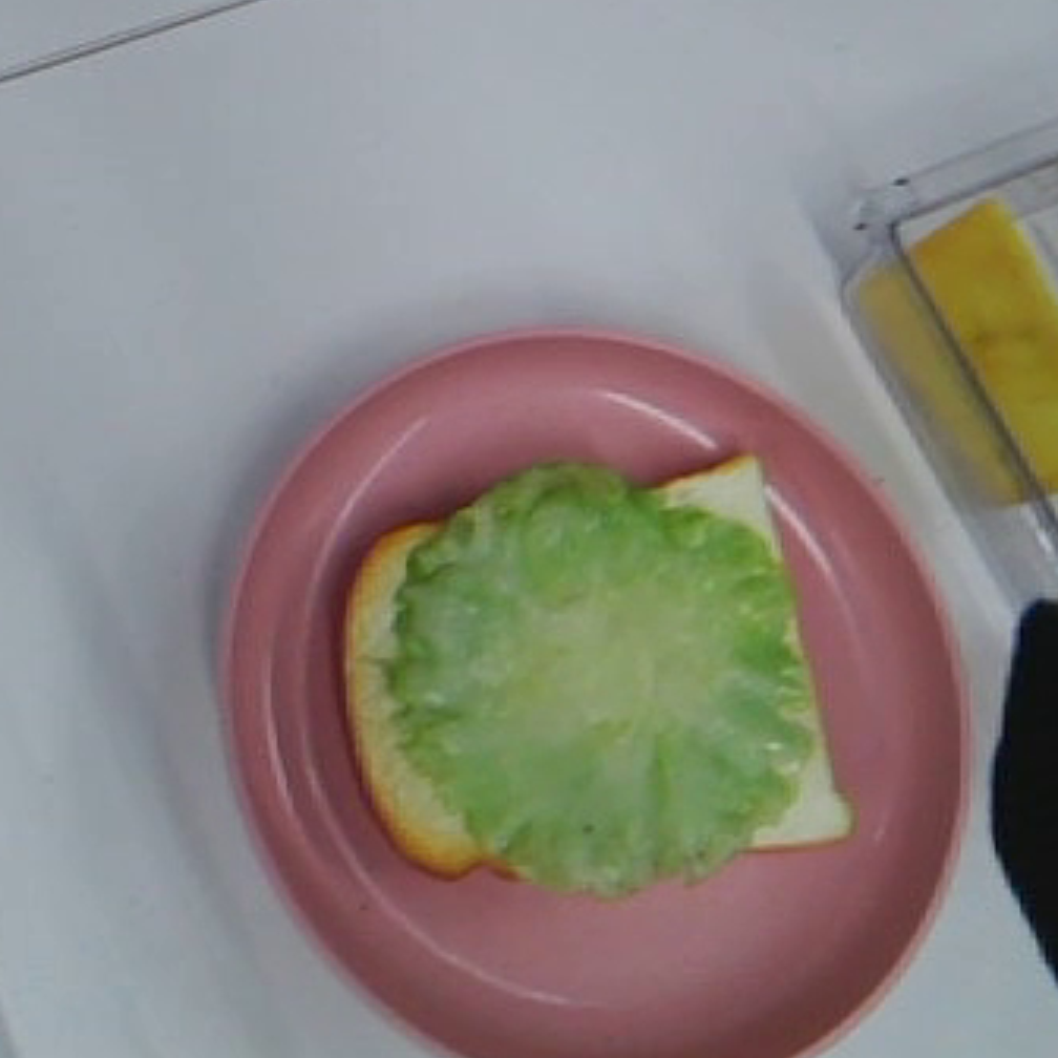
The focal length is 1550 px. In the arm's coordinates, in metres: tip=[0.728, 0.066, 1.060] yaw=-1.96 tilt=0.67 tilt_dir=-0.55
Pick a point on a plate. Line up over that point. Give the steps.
Plate: at (672, 993)
Going straight down, the gripper lands at: (193, 772)
Gap right in the picture ≈ 0.130 m
Gap up in the picture ≈ -0.056 m
Picture right, in the arm's axes = (cos(yaw), sin(yaw)) = (cos(-1.96), sin(-1.96)) = (-0.379, -0.925)
Picture up, in the arm's axes = (-sin(yaw), cos(yaw)) = (0.925, -0.379)
Move = gap right × picture right + gap up × picture up = 0.130 × (-0.379, -0.925) + (-0.056) × (0.925, -0.379) = (-0.101, -0.099) m
New position = tip + move = (0.728, 0.066) + (-0.101, -0.099) = (0.627, -0.033) m
Distance to move = √((-0.101)² + (-0.099)²) = 0.141 m
Lined up to begin with (within 0.02 m)? 0.141 ≥ 0.02, so no
